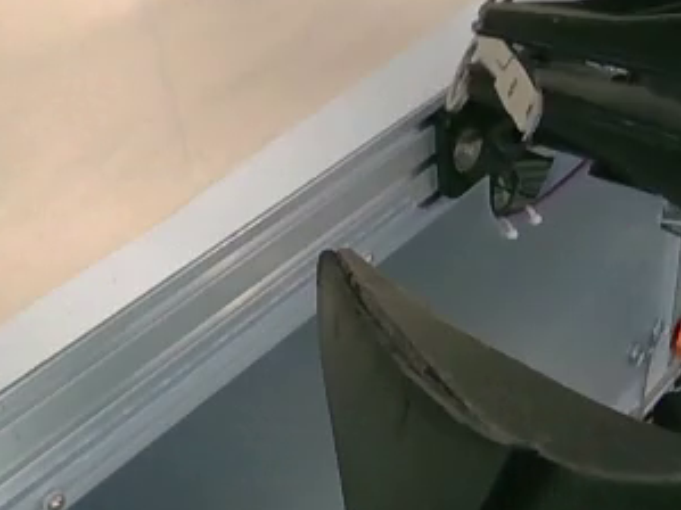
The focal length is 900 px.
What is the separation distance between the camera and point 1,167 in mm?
352

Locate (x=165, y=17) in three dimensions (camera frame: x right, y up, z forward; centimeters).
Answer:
(-7.8, 10.6, 38.8)

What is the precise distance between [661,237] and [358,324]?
90.4 cm

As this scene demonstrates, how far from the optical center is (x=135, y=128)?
39.8 cm

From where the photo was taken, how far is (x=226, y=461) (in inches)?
21.48

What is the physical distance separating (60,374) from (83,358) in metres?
0.013

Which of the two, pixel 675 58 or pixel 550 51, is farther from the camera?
pixel 550 51

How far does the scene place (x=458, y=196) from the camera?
0.631 m

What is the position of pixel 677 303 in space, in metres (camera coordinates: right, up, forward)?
(0.366, -0.050, 1.076)

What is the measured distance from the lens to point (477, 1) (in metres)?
0.570

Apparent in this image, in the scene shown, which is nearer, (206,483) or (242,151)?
(242,151)

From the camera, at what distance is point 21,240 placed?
1.226ft

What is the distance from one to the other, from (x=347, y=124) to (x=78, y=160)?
0.185 metres

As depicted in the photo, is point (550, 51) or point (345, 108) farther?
point (345, 108)

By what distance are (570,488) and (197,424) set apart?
0.471 meters

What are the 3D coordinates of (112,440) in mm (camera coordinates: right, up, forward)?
(-119, -97, 466)

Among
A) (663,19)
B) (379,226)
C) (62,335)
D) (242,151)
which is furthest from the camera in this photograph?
(379,226)

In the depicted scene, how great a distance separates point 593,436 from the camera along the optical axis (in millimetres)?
80

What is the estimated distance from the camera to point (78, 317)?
41.8 centimetres

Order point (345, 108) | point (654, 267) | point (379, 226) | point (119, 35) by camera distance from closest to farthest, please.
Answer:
1. point (119, 35)
2. point (345, 108)
3. point (379, 226)
4. point (654, 267)

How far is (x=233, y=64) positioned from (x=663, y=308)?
0.747m

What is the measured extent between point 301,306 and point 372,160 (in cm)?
9.8

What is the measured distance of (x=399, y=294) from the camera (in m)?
0.123
